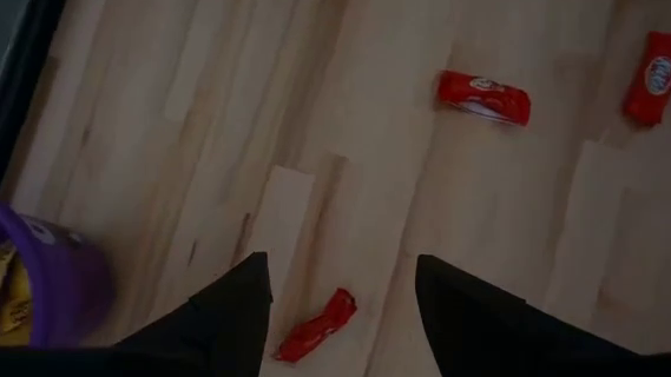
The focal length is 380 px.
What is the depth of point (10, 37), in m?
0.366
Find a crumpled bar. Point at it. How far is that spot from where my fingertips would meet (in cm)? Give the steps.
Where the fingertips would meet: pixel (349, 275), depth: about 11.0 cm
Crumpled bar: pixel (316, 326), depth: about 33.0 cm
Forward = object depth - fingertip depth = 33.0 - 11.0 = 22.0 cm
Right of the fingertips: about -0.8 cm
Down from the fingertips: about 8.3 cm
Total distance = sqrt(forward^2 + right^2 + down^2) = sqrt(22.0^2 + (-0.8)^2 + 8.3^2) = 23.5 cm
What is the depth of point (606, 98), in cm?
35.9
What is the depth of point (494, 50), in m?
0.365
